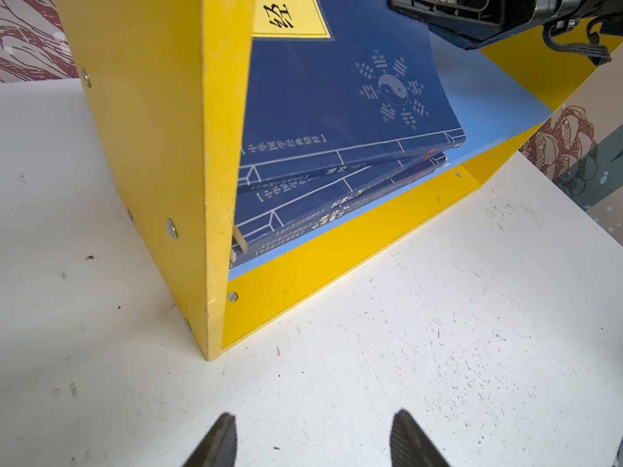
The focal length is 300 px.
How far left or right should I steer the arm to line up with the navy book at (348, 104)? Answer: right by 23 mm
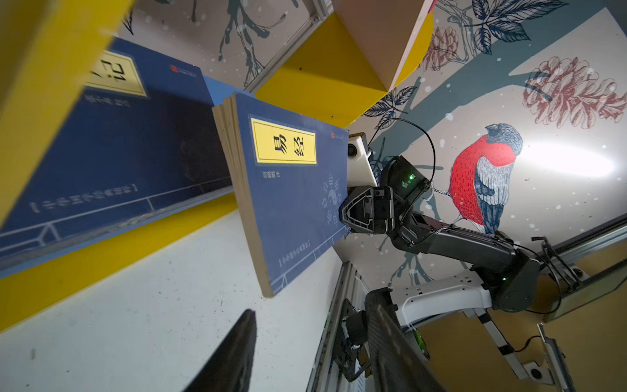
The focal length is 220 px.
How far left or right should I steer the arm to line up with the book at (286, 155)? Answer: left by 20 mm
